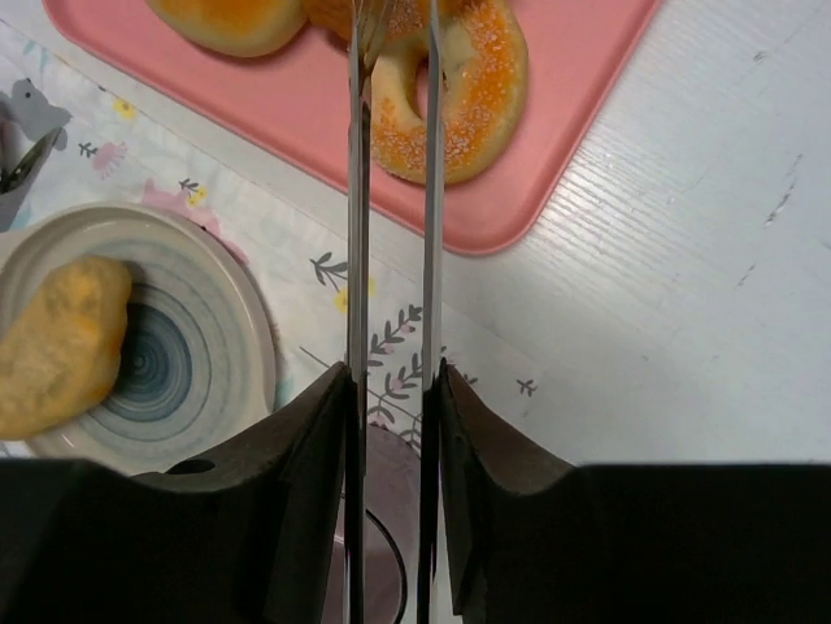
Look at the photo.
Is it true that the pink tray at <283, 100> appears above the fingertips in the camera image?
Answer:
Yes.
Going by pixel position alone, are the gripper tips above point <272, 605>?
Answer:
Yes.
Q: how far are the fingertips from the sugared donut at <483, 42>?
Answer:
0.158 meters, roughly.
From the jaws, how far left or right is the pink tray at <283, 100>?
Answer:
That's 0.067 meters left.
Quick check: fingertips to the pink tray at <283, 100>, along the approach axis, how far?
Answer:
About 0.183 meters along the axis.
